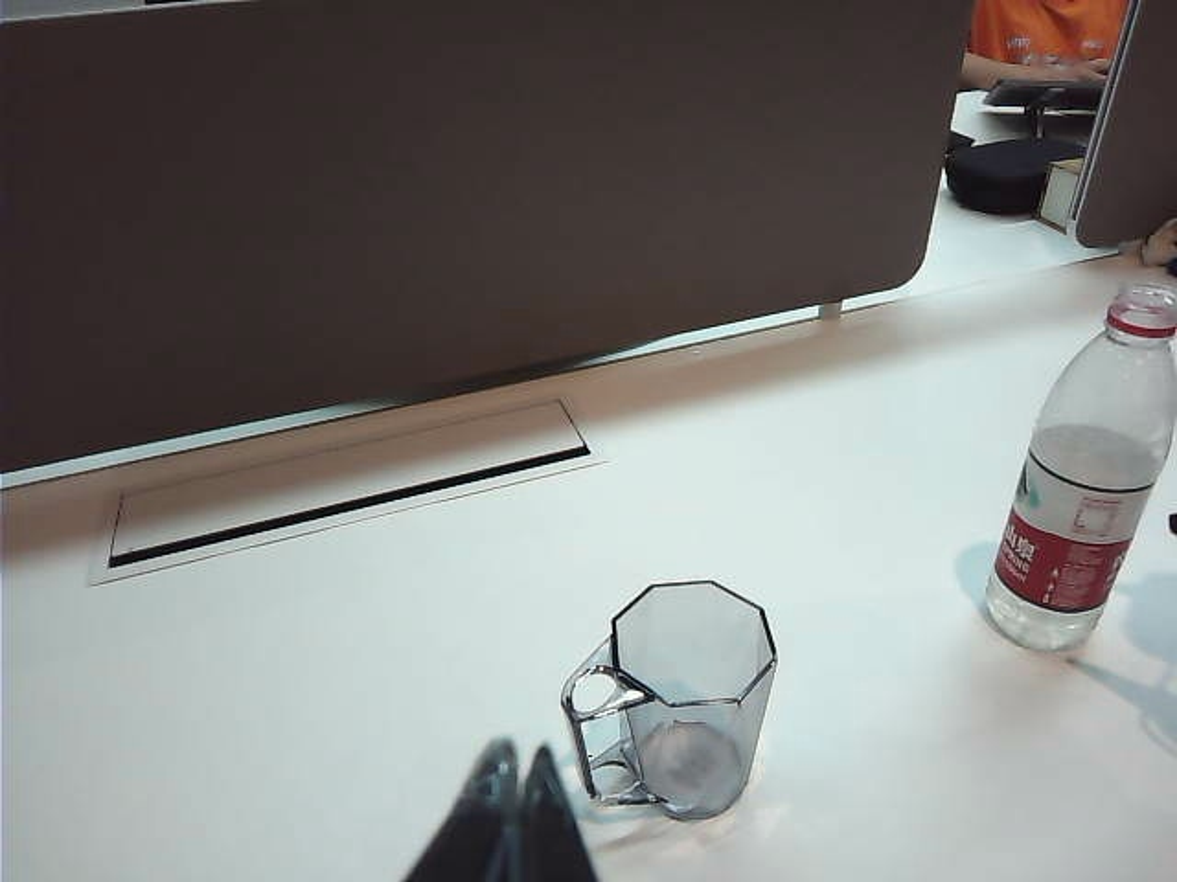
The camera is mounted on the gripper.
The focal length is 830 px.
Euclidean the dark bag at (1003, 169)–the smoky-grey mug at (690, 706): 983 millimeters.
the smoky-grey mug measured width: 95 millimeters.
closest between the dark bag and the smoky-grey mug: The smoky-grey mug.
